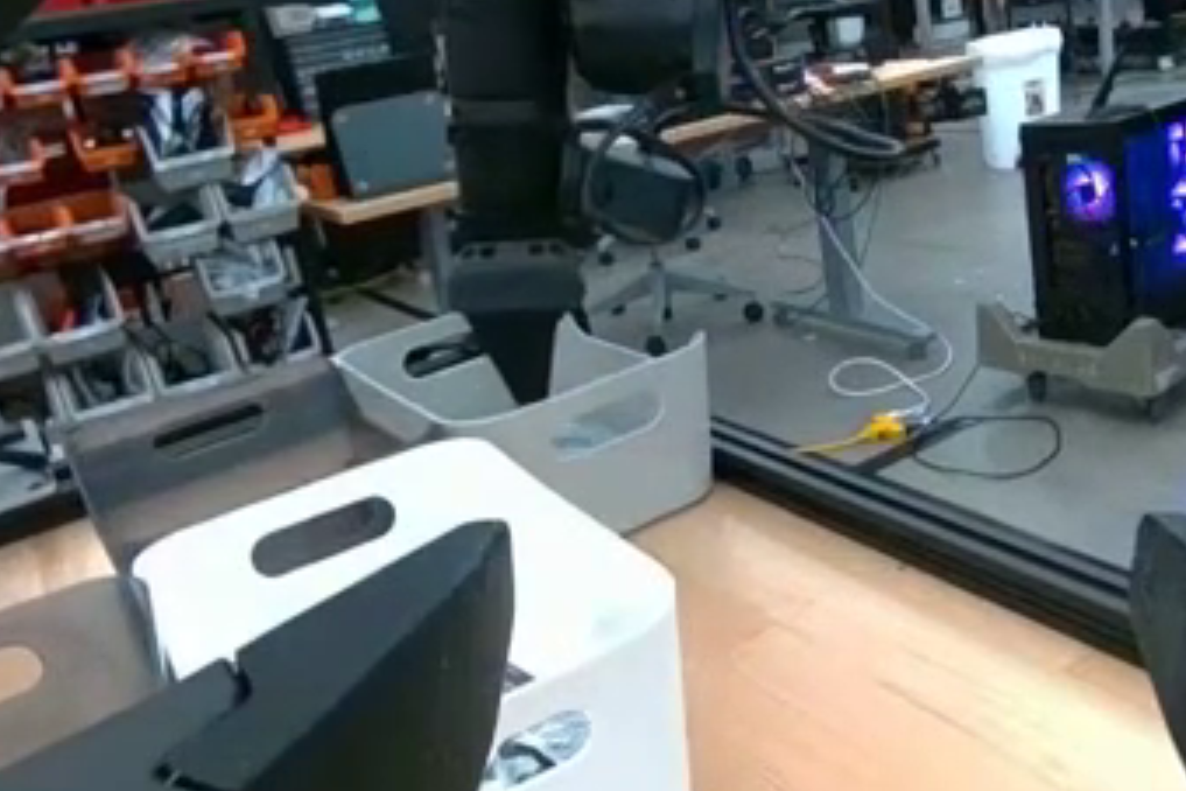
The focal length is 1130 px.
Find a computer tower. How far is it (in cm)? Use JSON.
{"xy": [1135, 169], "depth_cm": 246.2}
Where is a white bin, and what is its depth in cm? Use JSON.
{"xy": [1019, 68], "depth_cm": 392.9}
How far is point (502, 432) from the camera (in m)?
0.501
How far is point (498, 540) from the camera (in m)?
0.099
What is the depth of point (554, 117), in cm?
52.6
